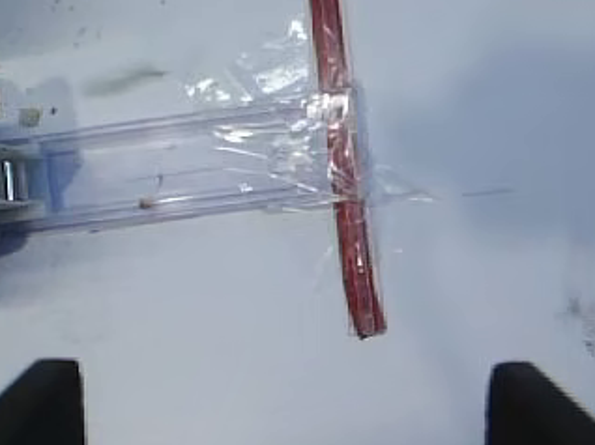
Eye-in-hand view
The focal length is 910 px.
From the lens, pixel (186, 85) is about 320 mm away.
In this image, the depth of pixel (154, 391) is roughly 319 mm.
The segment joining pixel (130, 100) and pixel (464, 305) has a length of 136 mm.
